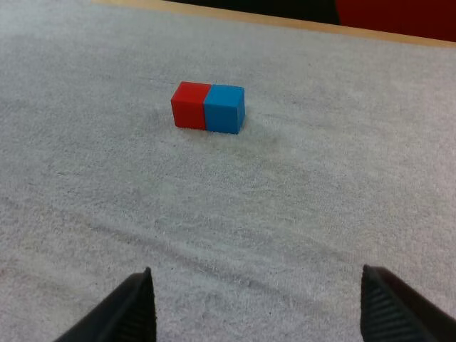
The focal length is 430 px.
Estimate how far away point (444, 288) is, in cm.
36.4
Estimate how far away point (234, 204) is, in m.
0.438
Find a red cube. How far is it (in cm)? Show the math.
Position in the image: (187, 101)
Edge pixels: (186, 127), (192, 82)
Apparent span = sqrt((192 - 186)^2 + (127 - 82)^2) = 45 px
Actual span: about 5.4 cm
Depth = focal length * actual span / apparent span = 430 * 5.4 / 45 = 51.6 cm
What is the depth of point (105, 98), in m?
0.580
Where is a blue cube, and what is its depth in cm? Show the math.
Position in the image: (224, 102)
Edge pixels: (224, 85), (224, 132)
Apparent span = 132 - 85 = 47 px
Actual span: about 5.6 cm
Depth = focal length * actual span / apparent span = 430 * 5.6 / 47 = 51.2 cm
